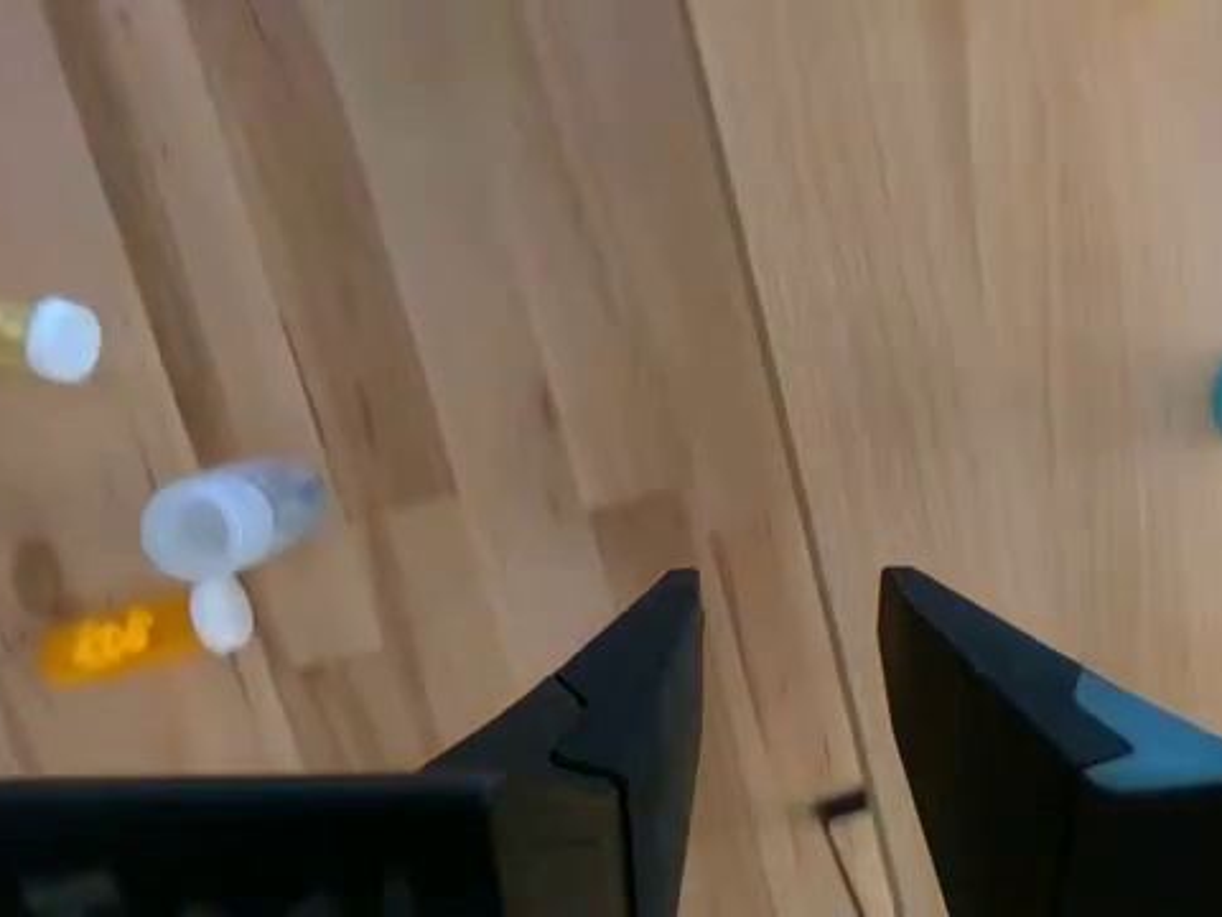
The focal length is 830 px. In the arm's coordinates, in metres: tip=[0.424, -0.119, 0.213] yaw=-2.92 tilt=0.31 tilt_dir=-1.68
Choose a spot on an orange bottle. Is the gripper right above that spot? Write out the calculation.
Orange bottle: at (182, 625)
Where the gripper would land: (698, 467)
Gap right in the picture: about -0.193 m
Gap up in the picture: about -0.058 m
Picture right, in the arm's axes = (cos(yaw), sin(yaw)) = (cos(-2.92), sin(-2.92)) = (-0.976, -0.220)
Picture up, in the arm's axes = (-sin(yaw), cos(yaw)) = (0.220, -0.976)
Move = gap right * picture right + gap up * picture up = -0.193 * (-0.976, -0.220) + (-0.058) * (0.220, -0.976) = (0.176, 0.099) m
Goal = tip + move = (0.424, -0.119) + (0.176, 0.099) = (0.600, -0.020) m
Length of the move = sqrt(0.176^2 + 0.099^2) = 0.202 m
Lined up (within 0.02 m)? 0.202 >= 0.02, so no
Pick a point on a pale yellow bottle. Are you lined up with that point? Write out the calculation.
Pale yellow bottle: at (34, 334)
Where the gripper would land: (698, 467)
Gap right in the picture: about -0.225 m
Gap up in the picture: about 0.047 m
Picture right, in the arm's axes = (cos(yaw), sin(yaw)) = (cos(-2.92), sin(-2.92)) = (-0.976, -0.220)
Picture up, in the arm's axes = (-sin(yaw), cos(yaw)) = (0.220, -0.976)
Move = gap right * picture right + gap up * picture up = -0.225 * (-0.976, -0.220) + 0.047 * (0.220, -0.976) = (0.230, 0.004) m
Goal = tip + move = (0.424, -0.119) + (0.230, 0.004) = (0.654, -0.115) m
Length of the move = sqrt(0.230^2 + 0.004^2) = 0.230 m
Lined up (within 0.02 m)? 0.230 >= 0.02, so no
